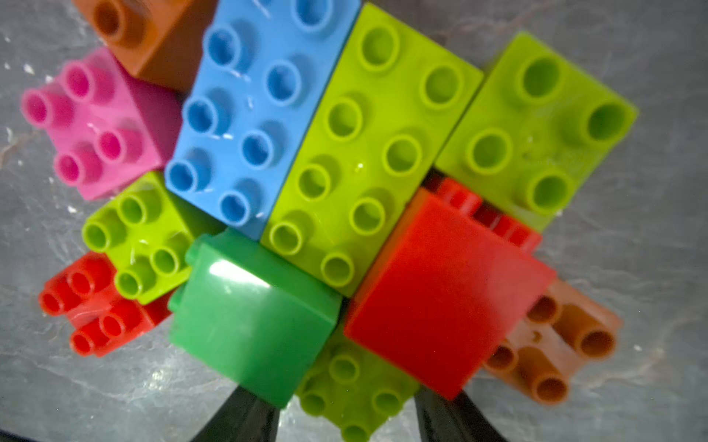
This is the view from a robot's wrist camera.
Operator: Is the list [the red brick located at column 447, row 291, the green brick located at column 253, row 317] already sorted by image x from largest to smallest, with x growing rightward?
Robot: Yes.
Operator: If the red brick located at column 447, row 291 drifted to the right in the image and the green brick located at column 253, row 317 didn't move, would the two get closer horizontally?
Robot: No.
